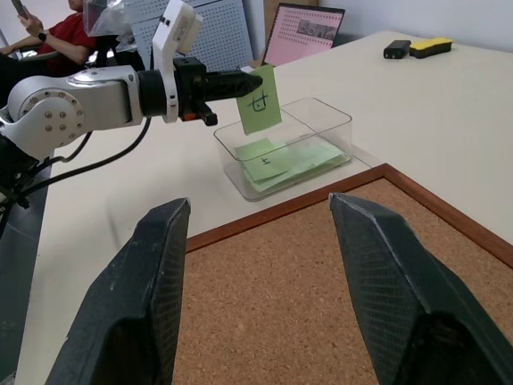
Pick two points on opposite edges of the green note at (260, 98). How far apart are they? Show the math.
Actual span: about 5.1 cm
Edge pixels: (237, 103), (277, 96)
Apparent span = sqrt((277 - 237)^2 + (103 - 96)^2) = 41 px
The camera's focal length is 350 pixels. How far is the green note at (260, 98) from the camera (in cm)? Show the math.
Depth = focal length * actual span / apparent span = 350 * 5.1 / 41 = 43.5 cm
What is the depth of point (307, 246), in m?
0.31
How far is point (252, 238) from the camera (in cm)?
33.6
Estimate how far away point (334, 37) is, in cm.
95.1
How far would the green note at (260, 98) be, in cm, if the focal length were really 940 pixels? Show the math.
Depth = focal length * actual span / apparent span = 940 * 5.1 / 41 = 116.9 cm
